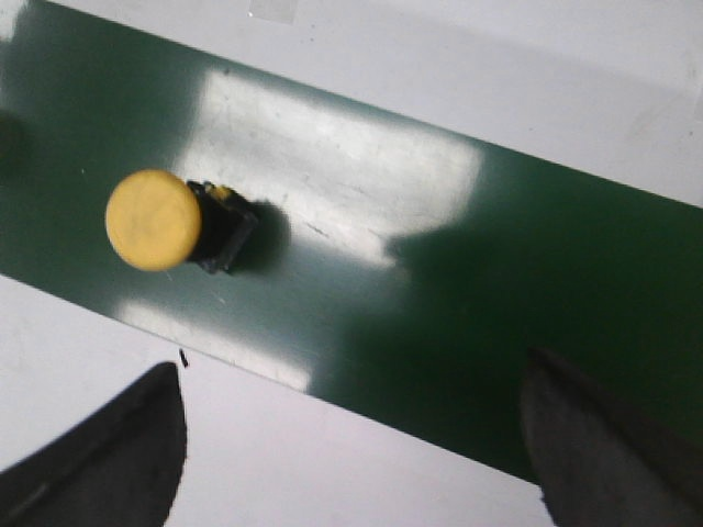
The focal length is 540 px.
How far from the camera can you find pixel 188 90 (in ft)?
0.950

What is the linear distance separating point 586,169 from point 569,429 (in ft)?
0.861

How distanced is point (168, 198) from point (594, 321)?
0.197m

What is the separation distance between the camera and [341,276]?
0.273 metres

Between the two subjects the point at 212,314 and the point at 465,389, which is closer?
the point at 465,389

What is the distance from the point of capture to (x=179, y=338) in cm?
28.7

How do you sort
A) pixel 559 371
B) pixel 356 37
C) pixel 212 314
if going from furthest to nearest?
pixel 356 37 → pixel 212 314 → pixel 559 371

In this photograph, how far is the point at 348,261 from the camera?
27.2 centimetres

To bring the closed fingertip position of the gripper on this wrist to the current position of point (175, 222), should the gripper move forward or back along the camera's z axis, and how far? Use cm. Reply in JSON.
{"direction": "forward", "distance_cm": 8.8}

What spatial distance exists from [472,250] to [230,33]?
218 mm

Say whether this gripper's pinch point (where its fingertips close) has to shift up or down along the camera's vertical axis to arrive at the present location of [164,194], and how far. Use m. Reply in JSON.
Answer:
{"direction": "up", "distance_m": 0.053}

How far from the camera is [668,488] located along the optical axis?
6.7 cm

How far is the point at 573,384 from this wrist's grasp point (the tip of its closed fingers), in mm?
43

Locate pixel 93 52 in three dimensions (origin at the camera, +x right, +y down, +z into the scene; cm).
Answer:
(-13.8, -10.8, 29.7)

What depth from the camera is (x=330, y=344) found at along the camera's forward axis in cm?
27.4

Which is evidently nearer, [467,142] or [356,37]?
[467,142]

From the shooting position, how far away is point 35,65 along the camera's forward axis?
11.87 inches

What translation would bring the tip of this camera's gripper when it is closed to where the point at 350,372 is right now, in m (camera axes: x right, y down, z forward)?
(-0.001, 0.029, 0.155)

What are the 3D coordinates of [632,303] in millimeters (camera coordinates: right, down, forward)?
(132, 25, 253)

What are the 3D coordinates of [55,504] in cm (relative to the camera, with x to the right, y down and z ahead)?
(-3.6, 3.1, 6.7)

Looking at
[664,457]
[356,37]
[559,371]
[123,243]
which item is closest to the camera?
[664,457]

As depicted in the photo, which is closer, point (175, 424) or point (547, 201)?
point (175, 424)

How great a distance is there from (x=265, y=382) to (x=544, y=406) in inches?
10.72

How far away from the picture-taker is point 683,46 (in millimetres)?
316

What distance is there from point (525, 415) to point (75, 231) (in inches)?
10.49

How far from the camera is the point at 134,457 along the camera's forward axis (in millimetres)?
89

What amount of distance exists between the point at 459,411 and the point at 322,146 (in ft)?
0.485
